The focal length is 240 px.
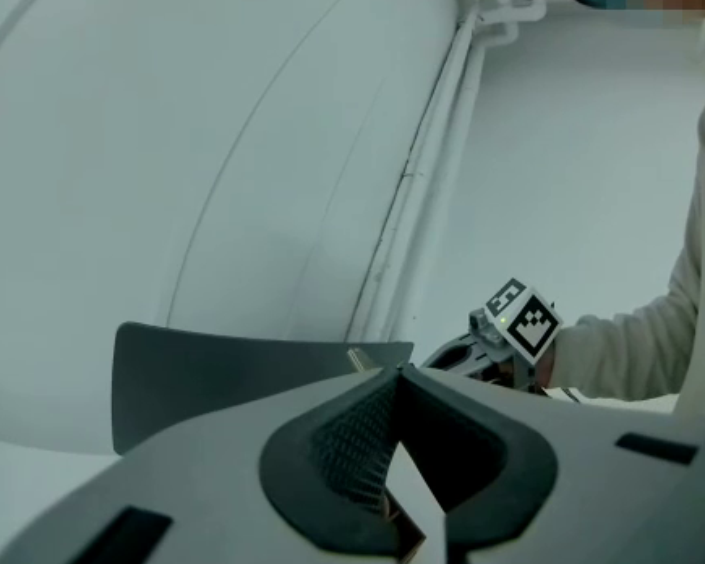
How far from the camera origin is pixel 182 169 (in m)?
0.37

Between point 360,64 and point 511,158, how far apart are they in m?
0.84

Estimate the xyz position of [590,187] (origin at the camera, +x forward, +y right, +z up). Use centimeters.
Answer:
(69.4, 100.7, 39.0)

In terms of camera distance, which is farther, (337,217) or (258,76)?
(337,217)

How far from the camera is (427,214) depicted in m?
0.92

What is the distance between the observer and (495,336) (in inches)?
9.91

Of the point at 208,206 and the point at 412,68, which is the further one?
the point at 412,68

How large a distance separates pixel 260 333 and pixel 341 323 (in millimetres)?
266

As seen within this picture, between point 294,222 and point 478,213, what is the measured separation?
0.83m

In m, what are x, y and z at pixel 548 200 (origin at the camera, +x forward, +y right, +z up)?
(0.803, 0.835, 0.342)

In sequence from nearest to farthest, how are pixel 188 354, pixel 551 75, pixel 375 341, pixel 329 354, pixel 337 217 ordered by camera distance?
pixel 188 354, pixel 329 354, pixel 337 217, pixel 375 341, pixel 551 75

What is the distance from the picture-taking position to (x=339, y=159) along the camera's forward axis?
602 millimetres

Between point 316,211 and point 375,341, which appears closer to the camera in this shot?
point 316,211

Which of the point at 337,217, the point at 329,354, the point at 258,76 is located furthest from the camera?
the point at 337,217

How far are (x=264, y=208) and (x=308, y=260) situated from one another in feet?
0.57

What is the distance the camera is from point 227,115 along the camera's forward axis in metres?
0.39

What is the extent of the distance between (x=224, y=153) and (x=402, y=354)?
75.0cm

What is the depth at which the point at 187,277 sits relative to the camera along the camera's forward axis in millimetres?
429

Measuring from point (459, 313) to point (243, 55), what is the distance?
3.526 feet

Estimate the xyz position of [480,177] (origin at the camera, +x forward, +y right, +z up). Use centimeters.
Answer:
(99.2, 60.2, 49.8)

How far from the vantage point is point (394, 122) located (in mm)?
703

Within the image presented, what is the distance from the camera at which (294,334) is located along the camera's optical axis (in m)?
0.65

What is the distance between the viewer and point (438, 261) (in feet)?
3.45
